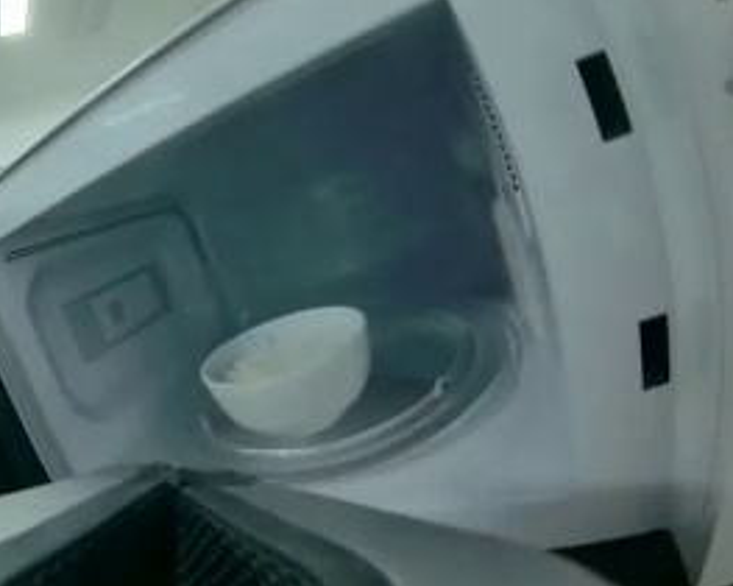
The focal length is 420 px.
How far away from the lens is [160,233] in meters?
0.380

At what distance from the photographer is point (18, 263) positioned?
205 millimetres

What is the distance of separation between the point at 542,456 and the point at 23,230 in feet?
0.891

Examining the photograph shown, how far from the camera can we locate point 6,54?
2.343 meters

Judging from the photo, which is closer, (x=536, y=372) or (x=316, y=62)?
(x=316, y=62)

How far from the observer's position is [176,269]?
40.5cm

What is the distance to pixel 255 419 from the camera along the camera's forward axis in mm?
217

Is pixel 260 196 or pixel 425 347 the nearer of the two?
pixel 425 347

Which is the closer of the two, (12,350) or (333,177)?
(12,350)

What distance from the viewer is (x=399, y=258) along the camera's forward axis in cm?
41.9

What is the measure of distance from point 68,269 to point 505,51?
0.997 ft

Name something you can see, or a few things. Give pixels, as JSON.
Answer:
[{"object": "bowl", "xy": [288, 369]}, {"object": "glass turntable", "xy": [419, 380]}]

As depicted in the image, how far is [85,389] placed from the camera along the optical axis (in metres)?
0.260

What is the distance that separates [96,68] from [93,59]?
9.0cm

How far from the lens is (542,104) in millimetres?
122

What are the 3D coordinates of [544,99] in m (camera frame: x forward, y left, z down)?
(0.121, -0.054, -0.052)

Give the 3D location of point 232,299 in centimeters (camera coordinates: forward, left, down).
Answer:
(45.6, 14.5, 0.9)

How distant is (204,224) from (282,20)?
1.120 feet
